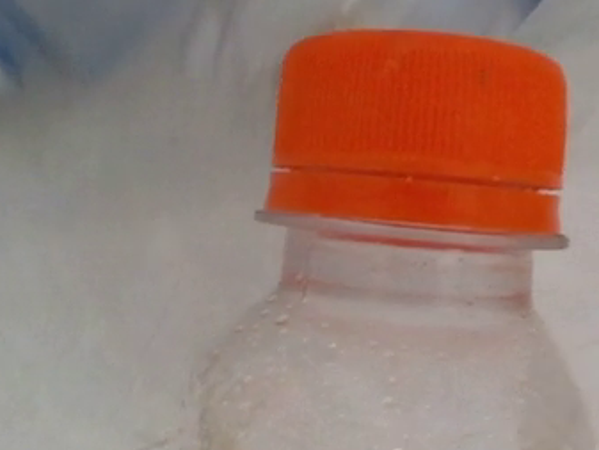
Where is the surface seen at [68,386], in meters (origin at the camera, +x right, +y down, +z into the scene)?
(-0.061, 0.043, 0.192)

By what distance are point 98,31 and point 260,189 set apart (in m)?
0.061

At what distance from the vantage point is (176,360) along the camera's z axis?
0.195 meters

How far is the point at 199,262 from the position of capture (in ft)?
0.646

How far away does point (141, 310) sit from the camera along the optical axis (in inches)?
7.68

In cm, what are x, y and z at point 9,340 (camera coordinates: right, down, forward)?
(-7.6, 3.1, 19.2)

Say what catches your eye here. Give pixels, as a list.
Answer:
- orange-cap bottle [407, 392]

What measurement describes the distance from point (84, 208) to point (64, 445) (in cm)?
6.3

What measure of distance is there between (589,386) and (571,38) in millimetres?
107

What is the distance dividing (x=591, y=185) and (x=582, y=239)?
17mm

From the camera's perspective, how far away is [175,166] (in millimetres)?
198

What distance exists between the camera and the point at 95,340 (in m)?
0.194

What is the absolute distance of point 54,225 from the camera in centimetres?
19.5

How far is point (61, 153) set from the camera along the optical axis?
196 millimetres

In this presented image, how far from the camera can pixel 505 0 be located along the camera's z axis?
154 mm
